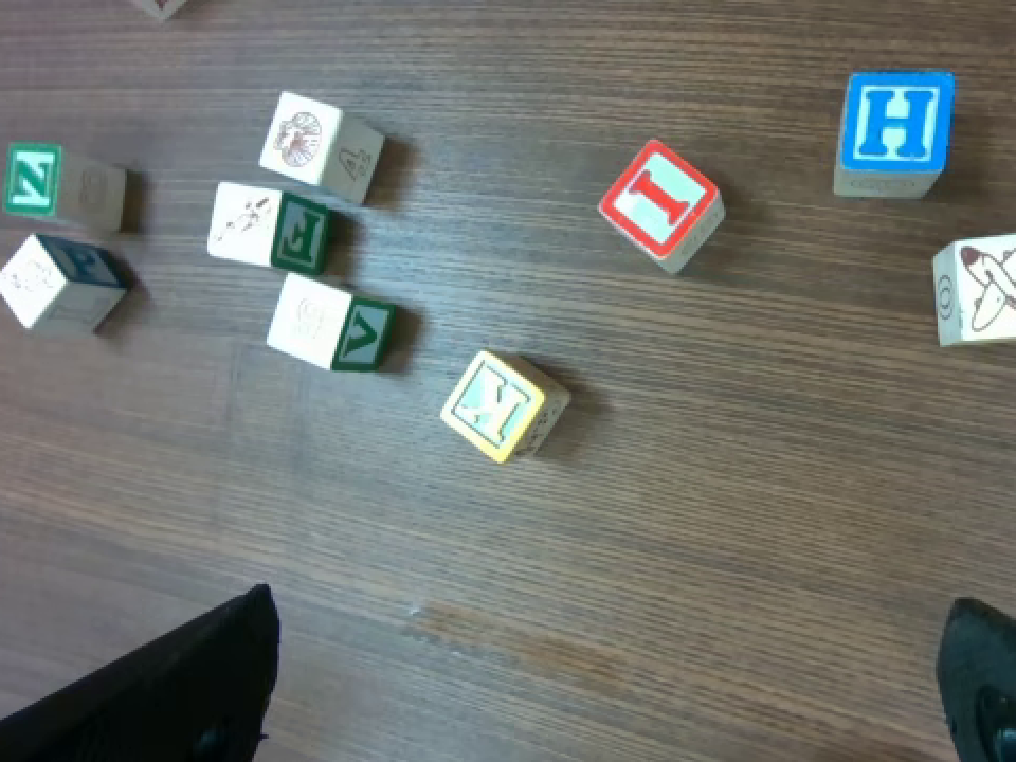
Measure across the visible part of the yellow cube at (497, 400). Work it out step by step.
True size ≈ 3.6 cm
Edges: (463, 375), (545, 435)
Apparent size = √((545 − 463)² + (435 − 375)²) = 102 px
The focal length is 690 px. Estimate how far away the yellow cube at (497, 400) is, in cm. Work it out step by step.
Depth = focal length × true size / apparent size = 690 × 3.6 / 102 = 24.4 cm
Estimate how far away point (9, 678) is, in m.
0.329
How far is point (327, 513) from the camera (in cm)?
28.8
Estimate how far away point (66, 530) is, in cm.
32.2
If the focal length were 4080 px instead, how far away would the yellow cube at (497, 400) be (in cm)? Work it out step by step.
Depth = focal length × true size / apparent size = 4080 × 3.6 / 102 = 144.0 cm
